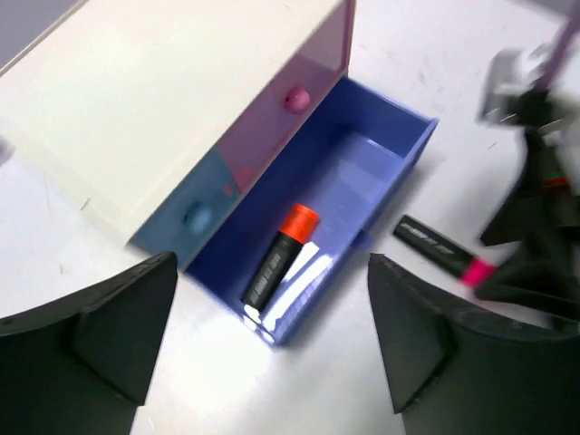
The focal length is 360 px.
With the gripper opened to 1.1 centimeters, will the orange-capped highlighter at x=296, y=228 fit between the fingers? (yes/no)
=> no
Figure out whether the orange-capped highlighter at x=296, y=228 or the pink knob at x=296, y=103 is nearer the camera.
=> the pink knob
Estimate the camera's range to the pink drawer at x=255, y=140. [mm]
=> around 248 millimeters
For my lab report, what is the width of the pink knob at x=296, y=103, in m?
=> around 0.018 meters
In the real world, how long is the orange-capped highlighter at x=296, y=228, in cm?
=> around 10.4 centimeters
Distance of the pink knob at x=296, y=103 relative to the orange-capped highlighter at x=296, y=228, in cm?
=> around 11.5 centimeters
